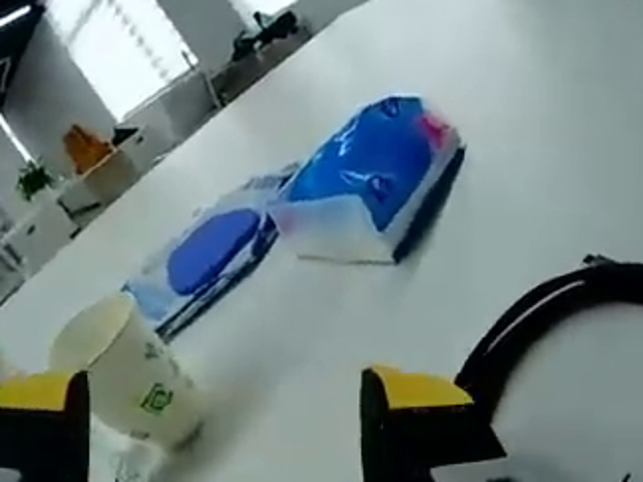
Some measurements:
| distance between the paper cup at column 131, row 369 and the flat blue-and-white pack at column 203, row 254 | 20 centimeters |
| measured distance the blue tissue pack at column 372, row 181 to the spot at column 54, row 139 | 651 centimeters |
| distance between the spot at column 544, row 320 and the spot at column 258, row 425 | 16 centimeters |
